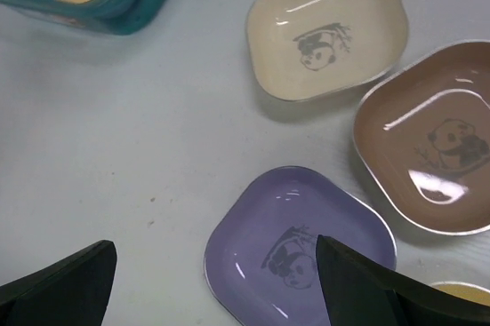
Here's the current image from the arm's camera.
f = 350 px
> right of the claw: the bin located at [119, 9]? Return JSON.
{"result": false}
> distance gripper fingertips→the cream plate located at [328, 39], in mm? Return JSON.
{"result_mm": 306}
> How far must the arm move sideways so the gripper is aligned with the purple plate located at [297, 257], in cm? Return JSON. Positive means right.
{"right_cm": 7.0}
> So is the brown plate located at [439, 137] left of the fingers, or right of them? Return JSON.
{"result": "right"}
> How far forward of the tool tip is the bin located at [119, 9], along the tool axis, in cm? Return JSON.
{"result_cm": 36.0}
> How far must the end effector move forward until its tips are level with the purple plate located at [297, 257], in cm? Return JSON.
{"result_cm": 8.8}
